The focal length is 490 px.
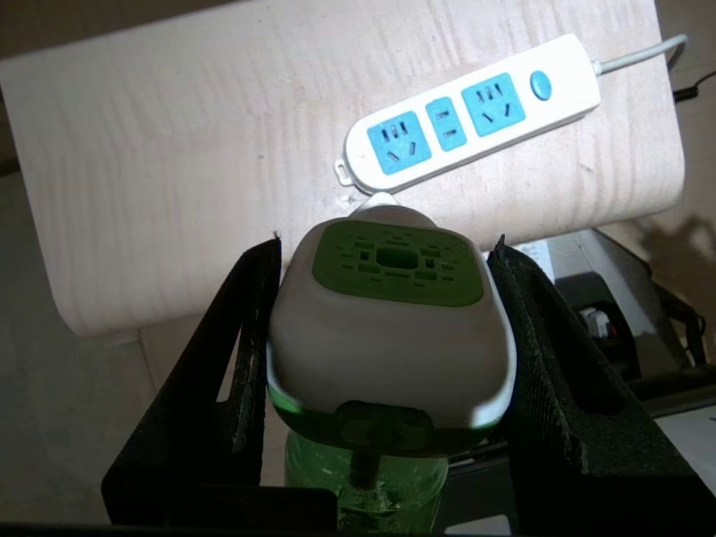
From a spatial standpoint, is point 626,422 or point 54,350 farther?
point 54,350

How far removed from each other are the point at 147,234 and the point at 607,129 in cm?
33.9

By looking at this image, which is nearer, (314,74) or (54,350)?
(314,74)

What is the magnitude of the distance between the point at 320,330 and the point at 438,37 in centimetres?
32.3

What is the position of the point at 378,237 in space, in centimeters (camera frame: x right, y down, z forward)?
(0.4, -0.6, 10.1)

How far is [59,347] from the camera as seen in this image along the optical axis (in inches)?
46.39

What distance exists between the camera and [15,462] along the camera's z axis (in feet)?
3.988

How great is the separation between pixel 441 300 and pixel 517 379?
0.020m

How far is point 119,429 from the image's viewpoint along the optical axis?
120.2 centimetres

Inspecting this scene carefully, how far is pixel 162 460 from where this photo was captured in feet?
0.217

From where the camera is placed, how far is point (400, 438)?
82 mm

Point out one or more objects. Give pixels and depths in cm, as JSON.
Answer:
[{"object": "white strip", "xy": [468, 112], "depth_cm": 31.9}]

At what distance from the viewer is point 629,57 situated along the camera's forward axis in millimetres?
342

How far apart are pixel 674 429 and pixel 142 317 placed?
1.434ft

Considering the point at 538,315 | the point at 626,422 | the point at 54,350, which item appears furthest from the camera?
the point at 54,350

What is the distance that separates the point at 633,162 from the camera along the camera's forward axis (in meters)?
0.350

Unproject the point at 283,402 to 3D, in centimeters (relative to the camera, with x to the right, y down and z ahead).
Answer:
(-1.3, 2.4, 8.7)

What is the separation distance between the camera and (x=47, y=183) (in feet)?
1.141
